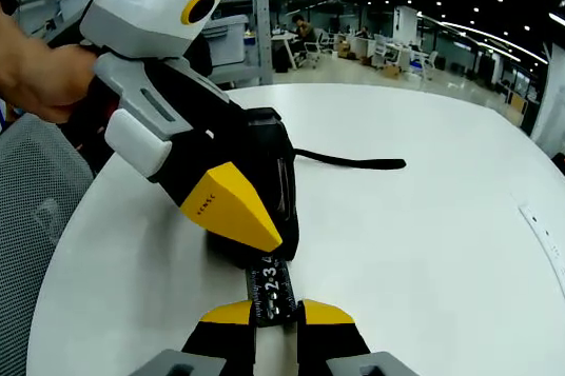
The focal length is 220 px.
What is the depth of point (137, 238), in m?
0.169
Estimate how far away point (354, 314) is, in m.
0.121
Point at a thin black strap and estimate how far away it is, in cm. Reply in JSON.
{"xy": [382, 164], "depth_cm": 23.0}
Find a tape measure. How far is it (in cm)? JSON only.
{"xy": [273, 301], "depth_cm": 11.1}
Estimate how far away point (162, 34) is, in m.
0.085
